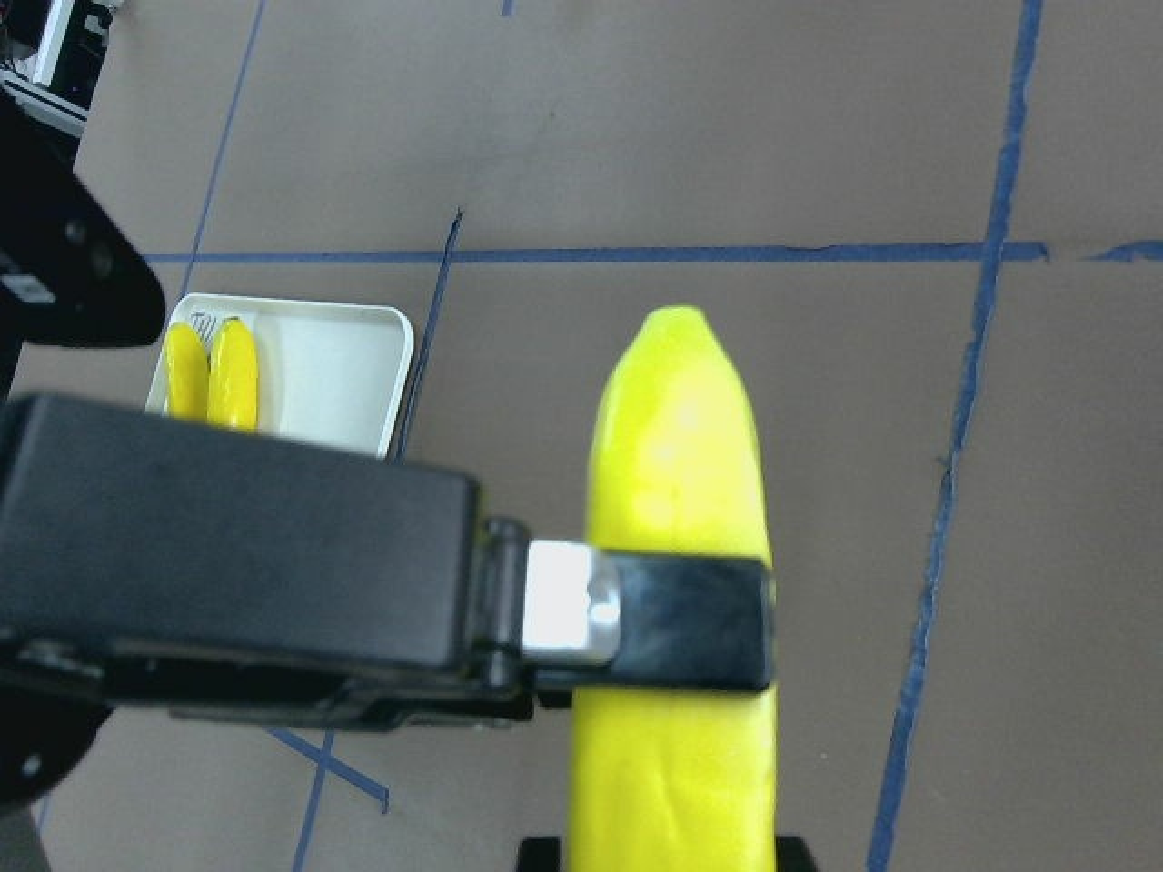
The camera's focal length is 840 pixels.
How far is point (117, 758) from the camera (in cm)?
79.5
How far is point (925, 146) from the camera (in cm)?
45.4
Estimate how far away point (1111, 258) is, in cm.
39.1
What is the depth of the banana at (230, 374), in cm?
73.5
